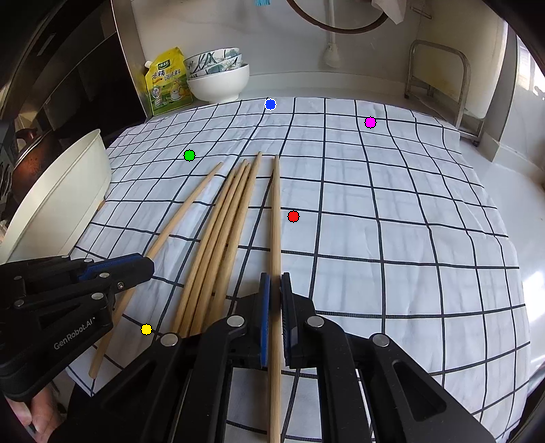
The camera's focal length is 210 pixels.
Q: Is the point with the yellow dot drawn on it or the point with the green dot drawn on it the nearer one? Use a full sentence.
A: Between the point with the green dot drawn on it and the point with the yellow dot drawn on it, the nearer to the camera turns out to be the point with the yellow dot drawn on it.
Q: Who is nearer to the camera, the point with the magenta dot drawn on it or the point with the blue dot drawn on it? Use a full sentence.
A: The point with the magenta dot drawn on it and the point with the blue dot drawn on it differ in depth, and the closer of them is the point with the magenta dot drawn on it.
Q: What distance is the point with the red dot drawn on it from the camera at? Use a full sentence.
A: The point with the red dot drawn on it lies at roughly 16.2 centimetres from the camera.
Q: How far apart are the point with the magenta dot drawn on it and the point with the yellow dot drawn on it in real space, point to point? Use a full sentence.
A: The actual distance between the point with the magenta dot drawn on it and the point with the yellow dot drawn on it is close to 34.7 centimetres.
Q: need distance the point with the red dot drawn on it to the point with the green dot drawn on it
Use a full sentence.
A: A straight line from the point with the red dot drawn on it to the point with the green dot drawn on it would be 17.2 centimetres long.
